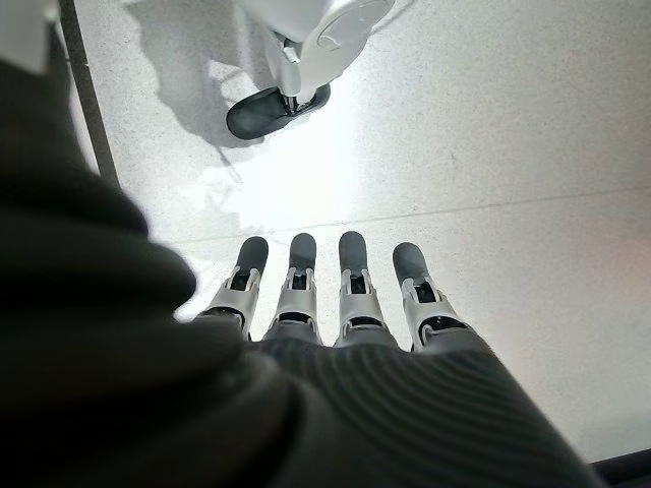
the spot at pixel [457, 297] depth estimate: 63.5 centimeters
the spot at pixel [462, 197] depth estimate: 56.6 centimeters
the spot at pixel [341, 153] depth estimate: 53.3 centimeters
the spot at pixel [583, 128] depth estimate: 52.7 centimeters
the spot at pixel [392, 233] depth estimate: 58.6 centimeters
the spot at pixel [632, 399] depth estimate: 76.6 centimeters
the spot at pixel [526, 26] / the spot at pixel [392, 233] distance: 39.1 centimeters
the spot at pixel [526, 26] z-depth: 47.4 centimeters
